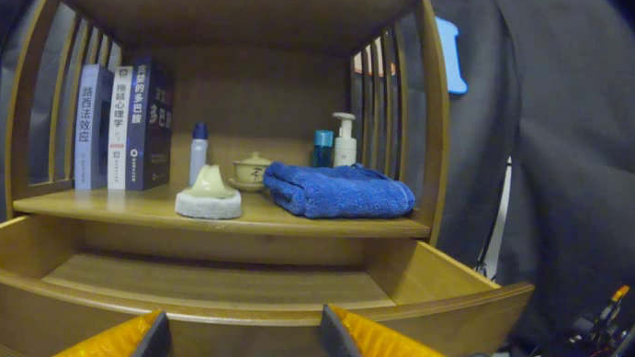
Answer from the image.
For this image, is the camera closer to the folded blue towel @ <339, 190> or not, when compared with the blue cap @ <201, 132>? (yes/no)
Yes.
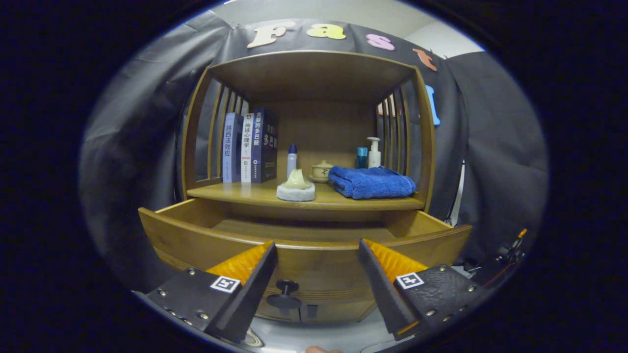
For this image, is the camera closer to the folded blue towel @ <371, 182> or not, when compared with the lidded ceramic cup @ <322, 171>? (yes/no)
Yes.
